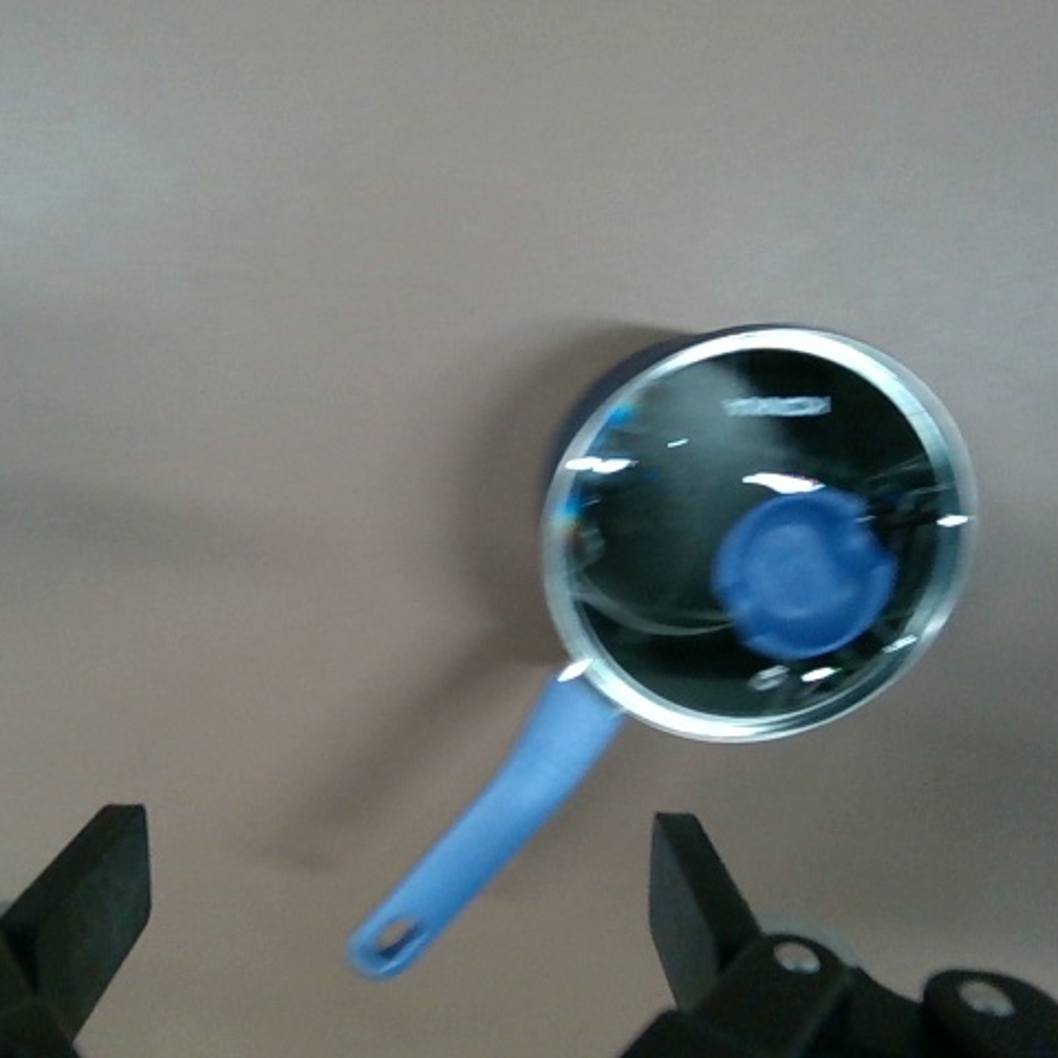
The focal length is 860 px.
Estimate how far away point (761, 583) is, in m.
0.305
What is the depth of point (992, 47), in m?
0.380
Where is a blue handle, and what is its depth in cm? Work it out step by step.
Location: (571, 726)
Endpoints: (374, 977), (596, 692)
Apparent span = √((596 - 374)² + (977 - 692)²) = 361 px
True span ≈ 16.3 cm
Depth = focal length × true span / apparent span = 860 × 16.3 / 361 = 38.8 cm
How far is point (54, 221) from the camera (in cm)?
39.4
